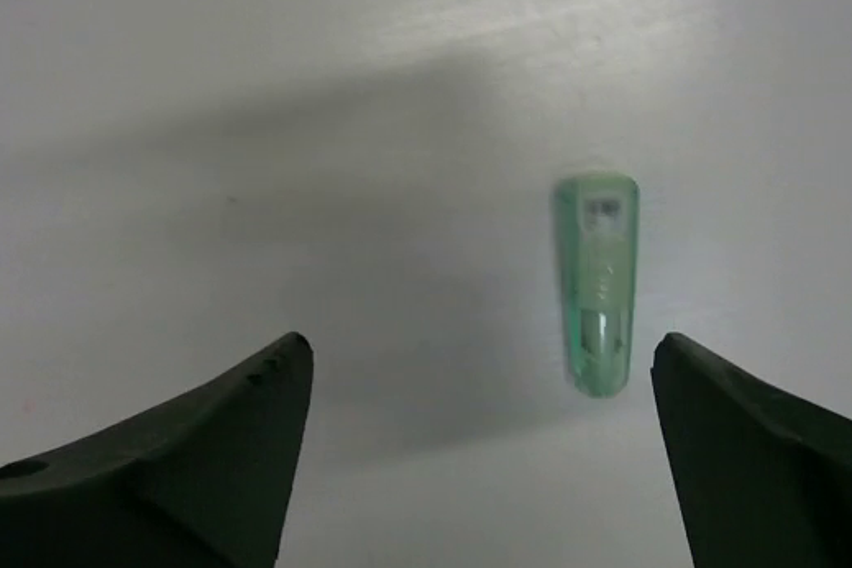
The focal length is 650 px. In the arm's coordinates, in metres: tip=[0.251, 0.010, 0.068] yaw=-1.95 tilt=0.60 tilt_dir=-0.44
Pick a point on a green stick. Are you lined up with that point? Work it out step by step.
Green stick: pixel (595, 283)
Spot straight below the gripper: (473, 251)
Offset right in the image ≈ 0.045 m
Offset up in the image ≈ -0.013 m
Image right, in the arm's axes = (cos(yaw), sin(yaw)) = (cos(-1.95), sin(-1.95)) = (-0.370, -0.929)
Image up, in the arm's axes = (-sin(yaw), cos(yaw)) = (0.929, -0.370)
Move = offset right * image right + offset up * image up = 0.045 * (-0.370, -0.929) + (-0.013) * (0.929, -0.370) = (-0.029, -0.037) m
Goal = tip + move = (0.251, 0.010) + (-0.029, -0.037) = (0.222, -0.027) m
Length of the move = sqrt((-0.029)^2 + (-0.037)^2) = 0.047 m
Lined up (within 0.02 m)? 0.047 >= 0.02, so no
